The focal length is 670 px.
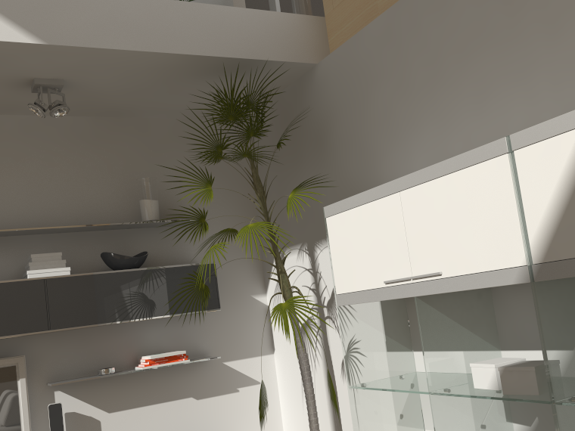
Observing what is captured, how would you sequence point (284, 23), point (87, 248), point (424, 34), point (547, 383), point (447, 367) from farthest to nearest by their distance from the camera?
point (87, 248) → point (284, 23) → point (424, 34) → point (447, 367) → point (547, 383)

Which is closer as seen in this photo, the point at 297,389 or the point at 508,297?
the point at 508,297

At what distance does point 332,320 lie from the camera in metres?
3.96

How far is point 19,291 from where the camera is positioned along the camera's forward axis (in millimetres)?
3769

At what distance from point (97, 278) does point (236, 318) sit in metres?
1.06

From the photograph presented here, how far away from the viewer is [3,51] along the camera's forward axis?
10.8 ft

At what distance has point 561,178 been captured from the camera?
195cm

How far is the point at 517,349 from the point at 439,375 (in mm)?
353

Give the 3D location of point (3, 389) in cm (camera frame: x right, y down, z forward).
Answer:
(-160, 98, 384)

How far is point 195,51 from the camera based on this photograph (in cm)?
362

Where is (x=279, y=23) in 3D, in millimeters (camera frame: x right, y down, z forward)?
(-44, -1106, 3897)

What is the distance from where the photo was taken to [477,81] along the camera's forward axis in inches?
110

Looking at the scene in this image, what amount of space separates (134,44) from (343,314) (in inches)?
67.9

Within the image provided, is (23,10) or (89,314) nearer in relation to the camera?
(23,10)

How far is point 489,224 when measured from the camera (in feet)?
7.29

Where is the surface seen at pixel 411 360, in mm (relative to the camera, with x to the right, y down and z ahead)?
(608, 712, 3259)

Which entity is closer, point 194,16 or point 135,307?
point 194,16

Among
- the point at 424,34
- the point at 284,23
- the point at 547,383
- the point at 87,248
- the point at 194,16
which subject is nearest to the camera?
the point at 547,383

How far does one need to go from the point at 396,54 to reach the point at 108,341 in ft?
8.09

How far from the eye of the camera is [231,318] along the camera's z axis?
4.61 m

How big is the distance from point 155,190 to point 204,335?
3.34 feet

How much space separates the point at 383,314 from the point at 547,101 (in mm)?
1287

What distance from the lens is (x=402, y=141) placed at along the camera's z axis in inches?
129
